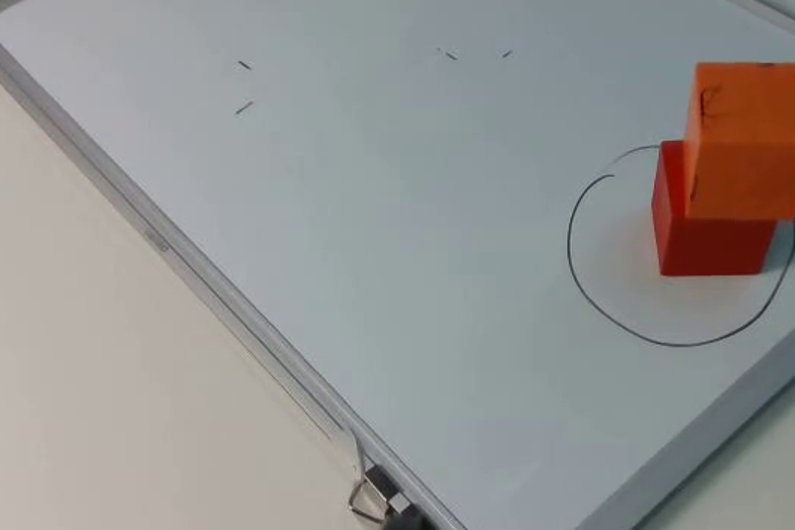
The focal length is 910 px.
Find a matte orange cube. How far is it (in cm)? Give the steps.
Position in the image: (752, 123)
Edge pixels: (751, 63), (751, 219)
Apparent size = 219 − 63 = 156 px
True size ≈ 7.0 cm
Distance = focal length × true size / apparent size = 910 × 7.0 / 156 = 40.8 cm
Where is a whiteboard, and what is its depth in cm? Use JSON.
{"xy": [373, 126], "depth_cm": 56.7}
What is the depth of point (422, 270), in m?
0.50
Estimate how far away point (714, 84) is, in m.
0.41
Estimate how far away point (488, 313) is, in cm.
47.7
